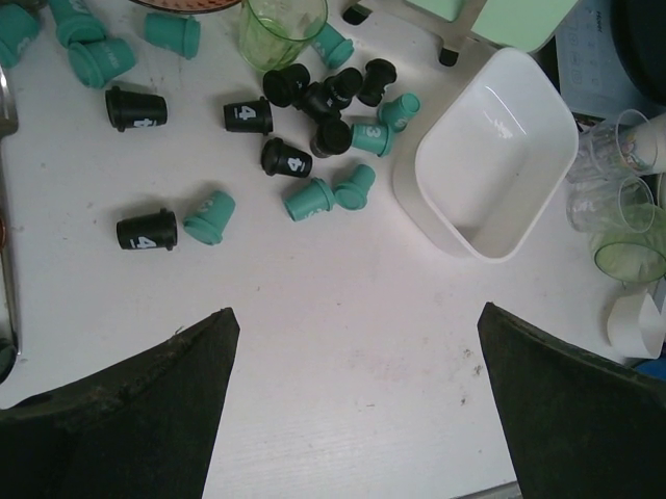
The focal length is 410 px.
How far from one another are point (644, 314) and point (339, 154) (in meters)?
0.515

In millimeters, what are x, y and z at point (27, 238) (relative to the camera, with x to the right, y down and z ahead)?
(-243, -10, 320)

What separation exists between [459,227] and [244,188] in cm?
26.1

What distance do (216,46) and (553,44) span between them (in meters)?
0.440

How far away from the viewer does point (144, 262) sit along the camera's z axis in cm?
35.3

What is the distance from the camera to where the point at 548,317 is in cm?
54.3

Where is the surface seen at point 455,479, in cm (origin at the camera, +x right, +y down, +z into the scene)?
(13.9, 26.1, 46.1)

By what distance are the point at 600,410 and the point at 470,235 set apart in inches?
17.39

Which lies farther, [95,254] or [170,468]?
[95,254]

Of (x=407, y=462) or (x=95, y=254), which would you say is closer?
(x=95, y=254)

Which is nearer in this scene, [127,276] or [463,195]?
[127,276]

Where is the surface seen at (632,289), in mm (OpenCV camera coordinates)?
(457, 58, 616)

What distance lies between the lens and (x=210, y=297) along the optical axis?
14.67 inches

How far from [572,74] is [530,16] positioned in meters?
0.130

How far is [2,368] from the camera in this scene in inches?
11.53

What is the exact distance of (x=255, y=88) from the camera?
1.322ft

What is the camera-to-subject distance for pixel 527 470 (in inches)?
4.16

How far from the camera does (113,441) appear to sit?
2.77 inches

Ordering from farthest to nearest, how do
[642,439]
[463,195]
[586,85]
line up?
[586,85] > [463,195] > [642,439]

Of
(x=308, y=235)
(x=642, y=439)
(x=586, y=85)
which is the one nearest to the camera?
(x=642, y=439)

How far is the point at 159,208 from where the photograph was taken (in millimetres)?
360

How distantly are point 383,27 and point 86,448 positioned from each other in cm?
51.0

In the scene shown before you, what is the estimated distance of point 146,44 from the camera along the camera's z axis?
364 millimetres
